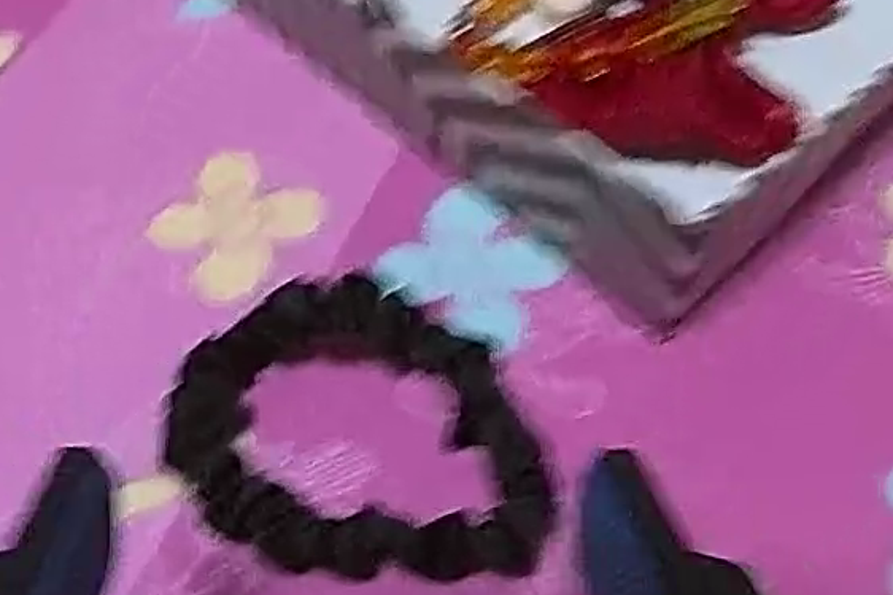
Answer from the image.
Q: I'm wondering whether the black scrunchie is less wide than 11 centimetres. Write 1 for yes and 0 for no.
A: 1
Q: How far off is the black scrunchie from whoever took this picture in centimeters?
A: 18.8 centimetres
